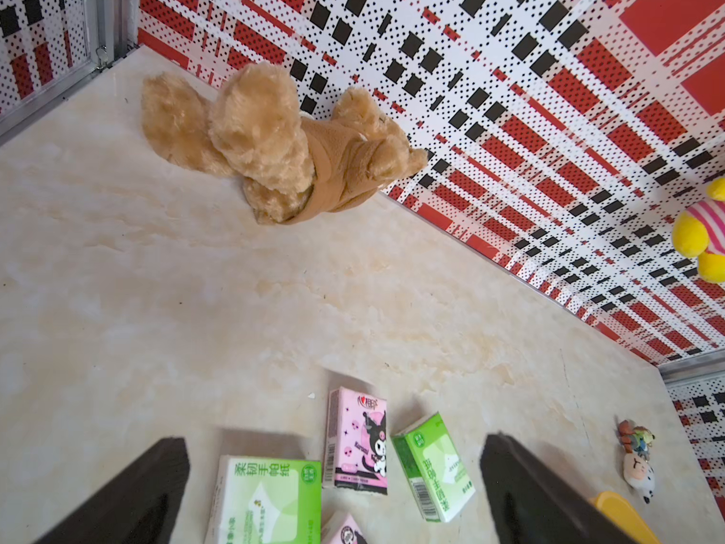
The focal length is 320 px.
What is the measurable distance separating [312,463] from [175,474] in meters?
0.18

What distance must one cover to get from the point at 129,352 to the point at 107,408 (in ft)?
0.13

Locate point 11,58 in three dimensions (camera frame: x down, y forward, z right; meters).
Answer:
(-0.197, 0.284, -0.347)

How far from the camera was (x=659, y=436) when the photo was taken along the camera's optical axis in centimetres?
63.6

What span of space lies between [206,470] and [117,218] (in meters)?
0.21

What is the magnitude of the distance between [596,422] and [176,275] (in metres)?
0.63

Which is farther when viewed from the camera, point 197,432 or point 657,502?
point 657,502

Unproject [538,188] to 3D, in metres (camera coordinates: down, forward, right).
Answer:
(-0.122, 0.535, 0.273)

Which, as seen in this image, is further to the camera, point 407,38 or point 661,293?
point 661,293

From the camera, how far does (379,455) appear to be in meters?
0.28

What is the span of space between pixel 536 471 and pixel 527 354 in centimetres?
49.8

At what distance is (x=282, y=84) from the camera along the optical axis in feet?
0.69

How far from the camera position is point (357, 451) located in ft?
0.89

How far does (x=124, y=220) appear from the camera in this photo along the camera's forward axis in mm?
274

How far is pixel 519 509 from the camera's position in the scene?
0.09 meters

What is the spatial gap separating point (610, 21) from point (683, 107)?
147 millimetres

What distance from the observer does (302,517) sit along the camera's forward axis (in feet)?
0.74

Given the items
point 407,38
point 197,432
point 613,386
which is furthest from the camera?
point 613,386

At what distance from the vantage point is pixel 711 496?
2.084 feet

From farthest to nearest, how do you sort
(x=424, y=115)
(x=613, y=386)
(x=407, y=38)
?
(x=613, y=386)
(x=424, y=115)
(x=407, y=38)

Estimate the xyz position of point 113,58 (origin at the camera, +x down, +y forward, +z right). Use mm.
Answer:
(-255, 380, -319)

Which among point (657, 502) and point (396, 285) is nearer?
point (396, 285)

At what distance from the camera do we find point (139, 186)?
296mm
